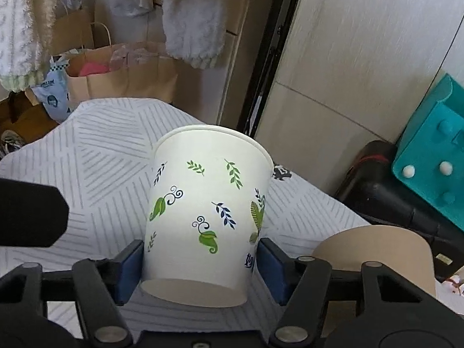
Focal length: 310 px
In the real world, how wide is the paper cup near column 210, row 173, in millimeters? 50 mm
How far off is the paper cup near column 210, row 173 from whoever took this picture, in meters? 0.130 m
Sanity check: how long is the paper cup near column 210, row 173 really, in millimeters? 82 mm
